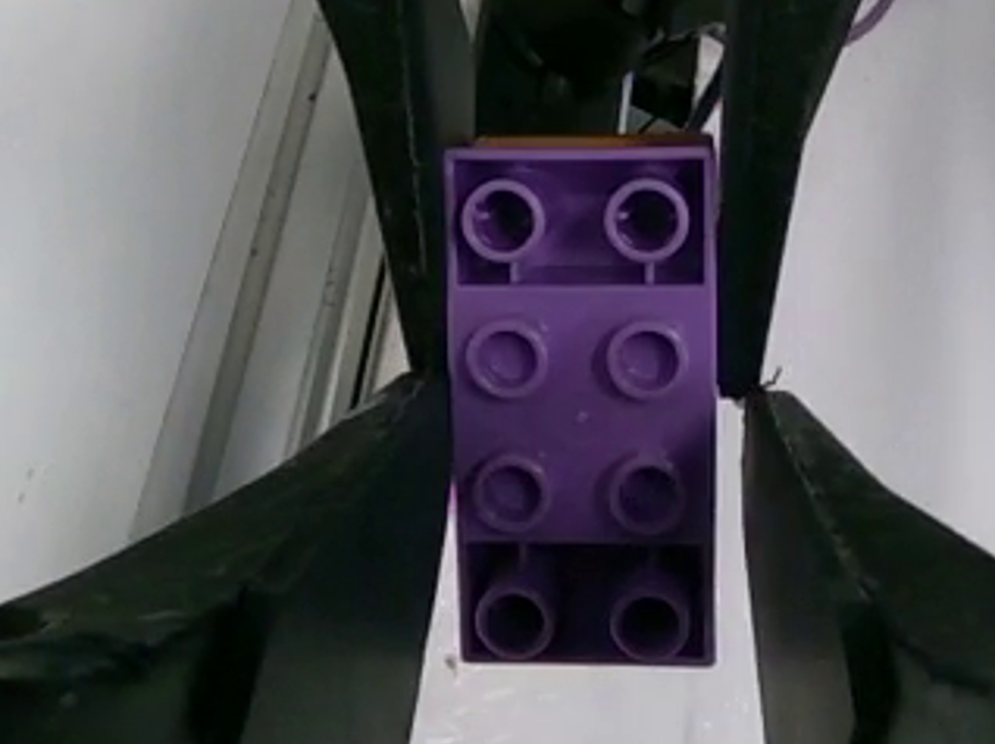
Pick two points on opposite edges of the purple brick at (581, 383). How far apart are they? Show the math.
Physical span ≈ 6.3 cm
Edge pixels: (581, 148), (581, 661)
Span in the image = 661 − 148 = 513 px
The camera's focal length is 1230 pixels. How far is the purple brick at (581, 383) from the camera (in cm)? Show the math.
Distance = focal length × physical span ÷ span in the image = 1230 × 6.3 ÷ 513 = 15.1 cm
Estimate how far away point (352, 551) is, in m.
0.10
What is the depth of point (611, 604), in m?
0.15
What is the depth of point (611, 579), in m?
0.15
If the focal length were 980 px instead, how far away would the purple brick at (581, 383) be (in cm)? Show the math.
Distance = focal length × physical span ÷ span in the image = 980 × 6.3 ÷ 513 = 12.0 cm
